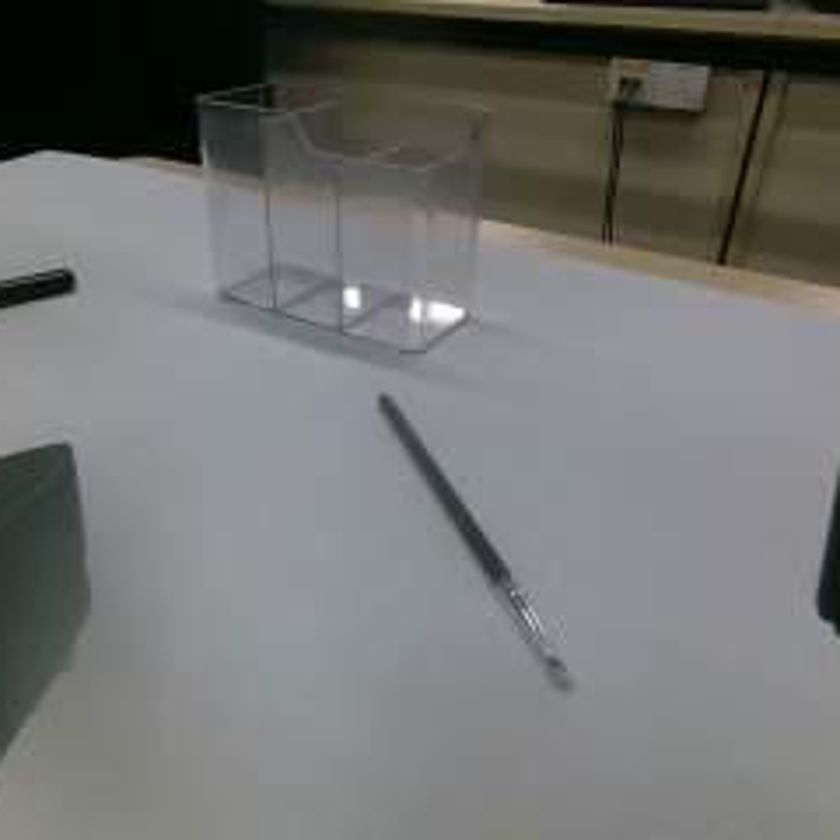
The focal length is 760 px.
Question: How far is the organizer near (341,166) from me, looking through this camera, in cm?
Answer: 32.0 cm

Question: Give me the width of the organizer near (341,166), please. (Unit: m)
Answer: 0.131 m

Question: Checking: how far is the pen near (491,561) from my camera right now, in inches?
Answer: 9.0 in

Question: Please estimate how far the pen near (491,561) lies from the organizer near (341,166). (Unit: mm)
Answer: 183 mm

